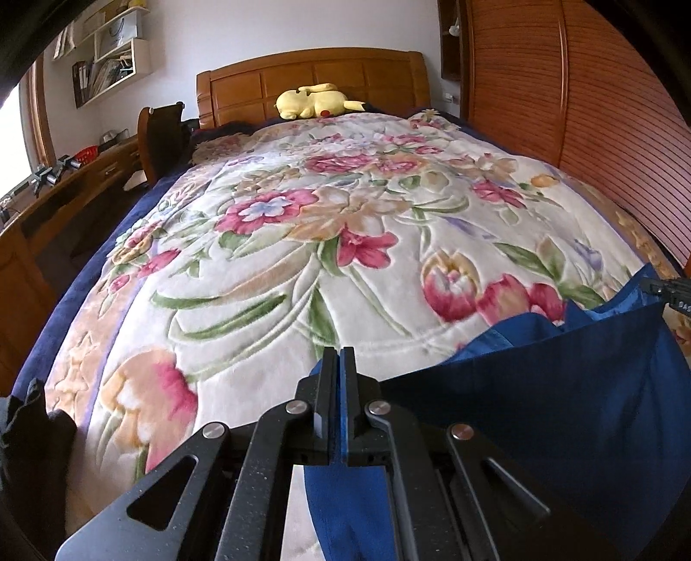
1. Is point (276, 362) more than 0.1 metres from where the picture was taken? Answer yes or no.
yes
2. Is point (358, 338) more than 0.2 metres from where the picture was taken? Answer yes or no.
yes
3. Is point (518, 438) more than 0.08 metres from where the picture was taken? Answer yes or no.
yes
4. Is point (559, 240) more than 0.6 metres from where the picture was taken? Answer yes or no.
no
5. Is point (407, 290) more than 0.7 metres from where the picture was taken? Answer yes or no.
no
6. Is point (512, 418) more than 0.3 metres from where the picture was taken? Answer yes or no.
no
